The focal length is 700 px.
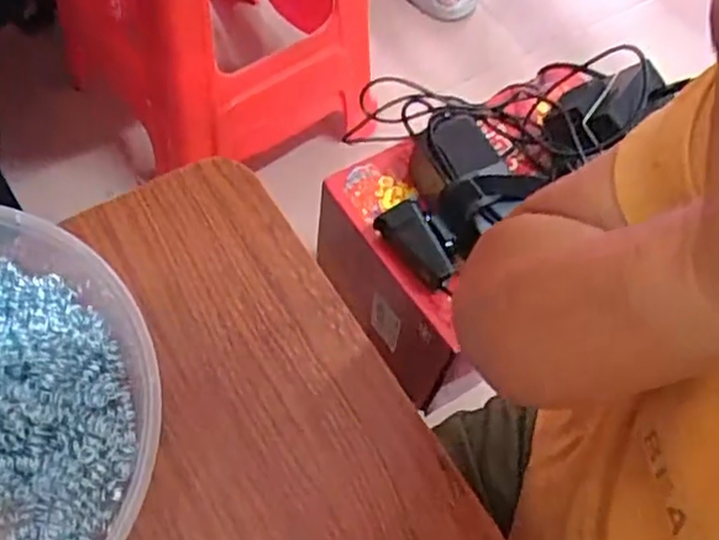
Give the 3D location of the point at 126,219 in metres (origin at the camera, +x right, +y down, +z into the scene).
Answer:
(-0.135, -0.028, 0.388)

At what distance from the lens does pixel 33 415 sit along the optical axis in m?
0.289

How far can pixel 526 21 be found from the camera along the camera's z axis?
4.998 ft

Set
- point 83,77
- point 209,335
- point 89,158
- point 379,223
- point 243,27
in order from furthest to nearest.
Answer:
point 243,27 → point 89,158 → point 83,77 → point 379,223 → point 209,335

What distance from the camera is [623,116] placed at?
23.93 inches

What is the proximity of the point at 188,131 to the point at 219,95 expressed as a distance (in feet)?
0.259

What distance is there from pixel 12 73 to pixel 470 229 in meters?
0.710

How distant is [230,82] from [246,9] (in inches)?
17.15

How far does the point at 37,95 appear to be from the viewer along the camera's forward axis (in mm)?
977

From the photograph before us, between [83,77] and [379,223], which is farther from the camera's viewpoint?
[83,77]

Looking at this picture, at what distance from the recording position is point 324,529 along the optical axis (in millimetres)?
308

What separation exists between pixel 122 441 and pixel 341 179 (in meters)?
0.381

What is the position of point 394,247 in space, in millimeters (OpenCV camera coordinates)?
(23, -16, 579)

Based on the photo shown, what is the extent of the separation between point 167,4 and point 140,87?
16.0cm

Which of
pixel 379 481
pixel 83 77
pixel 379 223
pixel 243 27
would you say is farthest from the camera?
pixel 243 27

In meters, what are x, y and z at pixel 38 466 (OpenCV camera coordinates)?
(-0.146, 0.089, 0.294)

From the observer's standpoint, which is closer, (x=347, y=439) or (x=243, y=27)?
(x=347, y=439)

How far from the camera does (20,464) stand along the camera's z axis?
0.956 feet

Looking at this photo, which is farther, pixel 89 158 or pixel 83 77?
pixel 89 158

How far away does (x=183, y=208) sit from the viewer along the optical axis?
39.3 centimetres

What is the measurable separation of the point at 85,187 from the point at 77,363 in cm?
80.7

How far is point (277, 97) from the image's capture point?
98.6cm

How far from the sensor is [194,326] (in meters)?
0.356
